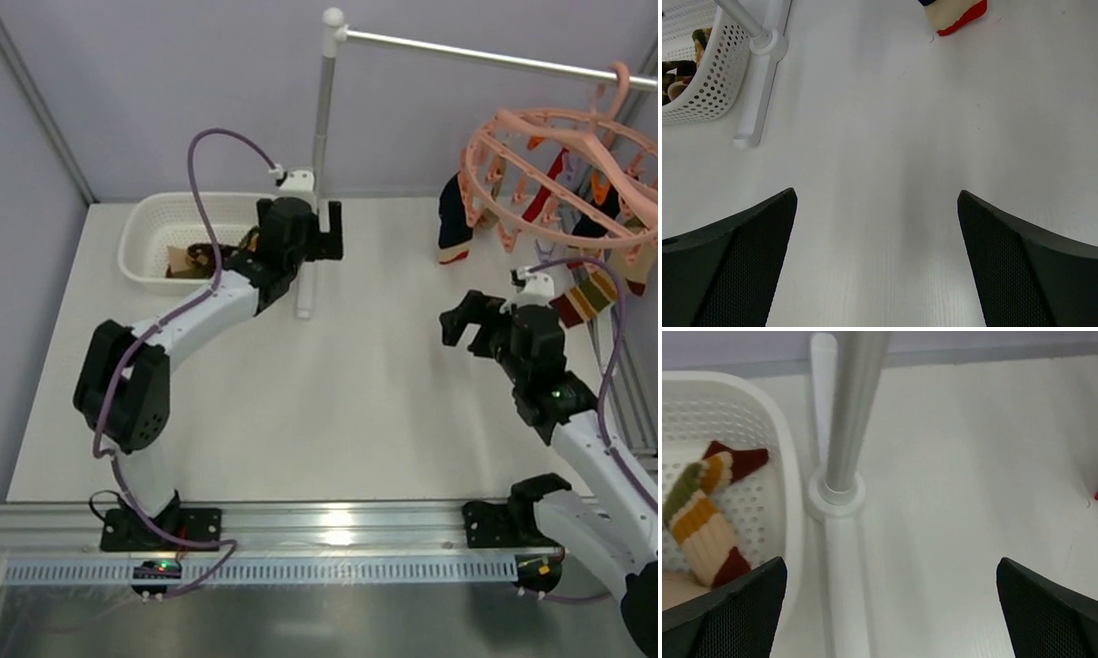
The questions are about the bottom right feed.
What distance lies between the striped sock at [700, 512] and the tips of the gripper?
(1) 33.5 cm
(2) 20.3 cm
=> (2) 20.3 cm
